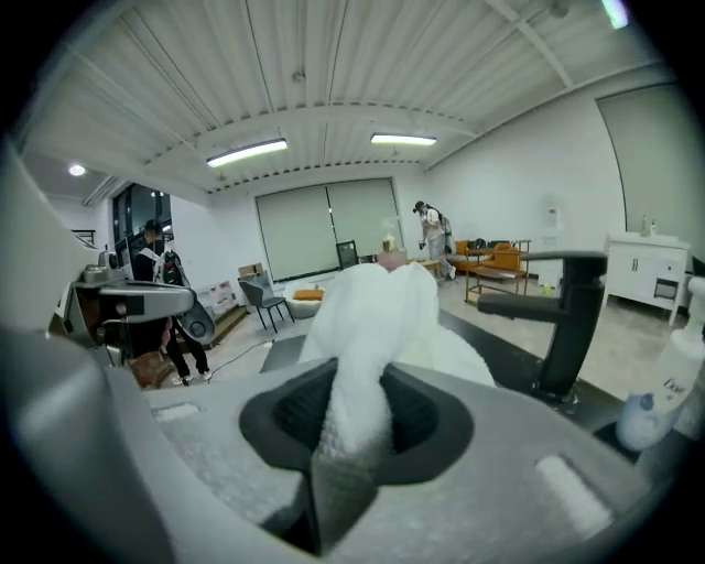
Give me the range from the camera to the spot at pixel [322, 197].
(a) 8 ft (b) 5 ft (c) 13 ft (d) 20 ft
c
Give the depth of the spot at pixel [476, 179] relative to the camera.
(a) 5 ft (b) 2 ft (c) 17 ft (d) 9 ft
d
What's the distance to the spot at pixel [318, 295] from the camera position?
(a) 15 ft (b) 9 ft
b
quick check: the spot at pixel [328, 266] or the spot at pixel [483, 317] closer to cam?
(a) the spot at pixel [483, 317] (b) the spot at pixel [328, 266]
a
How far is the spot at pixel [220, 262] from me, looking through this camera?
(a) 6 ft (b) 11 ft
b
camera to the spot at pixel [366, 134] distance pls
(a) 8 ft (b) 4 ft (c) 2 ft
a
